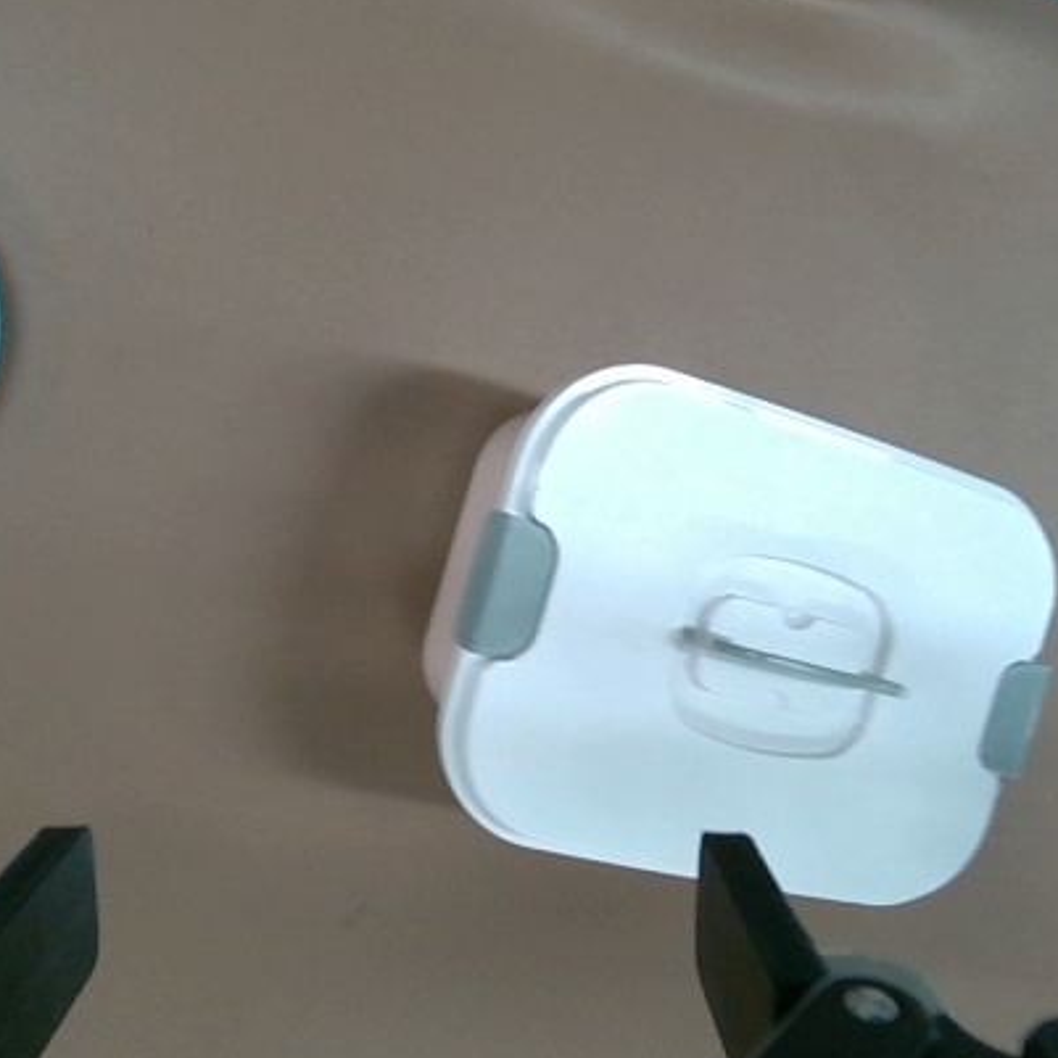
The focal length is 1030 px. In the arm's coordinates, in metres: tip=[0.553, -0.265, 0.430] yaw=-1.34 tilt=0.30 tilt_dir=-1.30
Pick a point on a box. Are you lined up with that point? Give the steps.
Box: pixel (742, 623)
Where the gripper would land: (212, 559)
Offset right in the picture ~ 0.243 m
Offset up in the picture ~ -0.026 m
Picture right, in the arm's axes = (cos(yaw), sin(yaw)) = (cos(-1.34), sin(-1.34)) = (0.229, -0.973)
Picture up, in the arm's axes = (-sin(yaw), cos(yaw)) = (0.973, 0.229)
Move = offset right * picture right + offset up * picture up = 0.243 * (0.229, -0.973) + (-0.026) * (0.973, 0.229) = (0.030, -0.242) m
Target = tip + move = (0.553, -0.265) + (0.030, -0.242) = (0.583, -0.507) m
Distance to move = sqrt(0.030**2 + (-0.242)**2) = 0.244 m
Lined up (within 0.02 m)? 0.244 >= 0.02, so no
